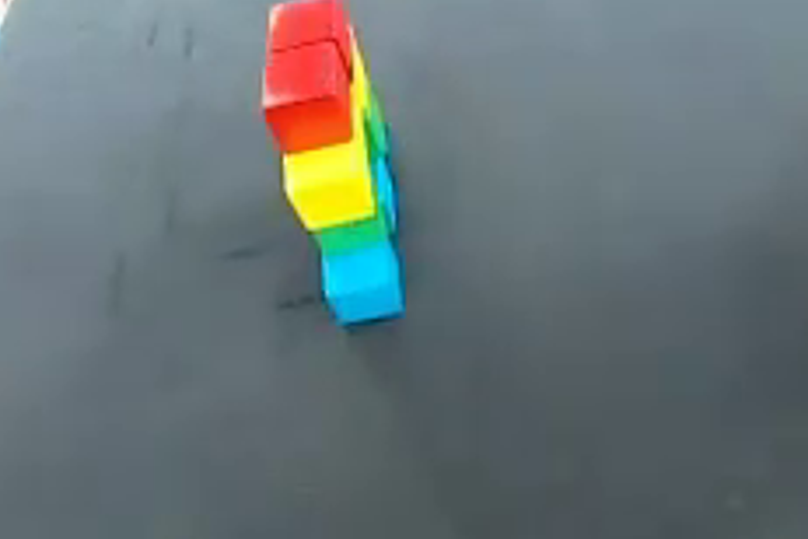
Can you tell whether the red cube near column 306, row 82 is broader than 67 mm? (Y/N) N
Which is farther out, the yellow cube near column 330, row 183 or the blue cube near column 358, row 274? The blue cube
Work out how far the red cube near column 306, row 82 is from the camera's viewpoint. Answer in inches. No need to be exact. Around 11 in
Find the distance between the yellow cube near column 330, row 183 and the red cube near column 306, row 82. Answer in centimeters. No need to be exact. Around 4 cm
